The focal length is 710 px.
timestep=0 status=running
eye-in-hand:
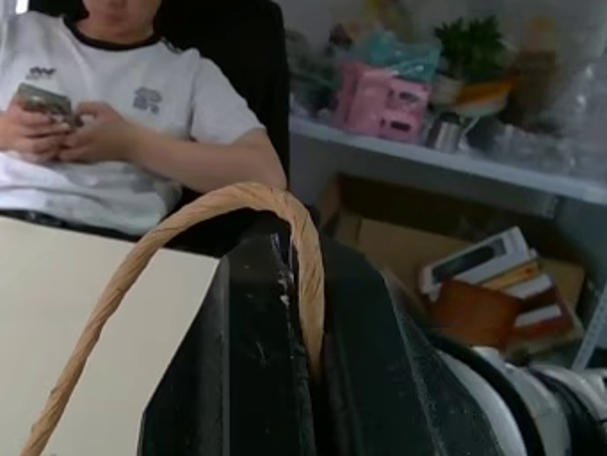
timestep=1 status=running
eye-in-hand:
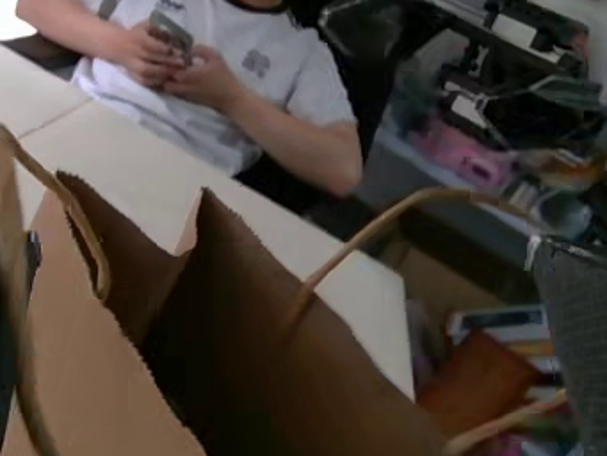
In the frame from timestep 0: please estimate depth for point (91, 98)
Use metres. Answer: Approximately 1.156 meters.
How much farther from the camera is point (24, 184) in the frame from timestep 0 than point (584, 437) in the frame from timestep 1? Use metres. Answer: 0.927 meters.
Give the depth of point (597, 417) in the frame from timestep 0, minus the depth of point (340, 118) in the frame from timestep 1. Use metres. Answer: -0.886 meters.
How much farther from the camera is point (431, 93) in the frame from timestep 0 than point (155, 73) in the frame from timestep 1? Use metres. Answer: 0.615 meters.
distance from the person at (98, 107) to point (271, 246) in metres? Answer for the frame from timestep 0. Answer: Approximately 1.033 meters.
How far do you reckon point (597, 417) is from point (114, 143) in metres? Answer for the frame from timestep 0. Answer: Approximately 0.849 meters.
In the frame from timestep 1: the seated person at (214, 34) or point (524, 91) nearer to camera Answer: Point (524, 91).
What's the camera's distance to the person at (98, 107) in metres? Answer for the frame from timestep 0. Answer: Approximately 1.050 meters.
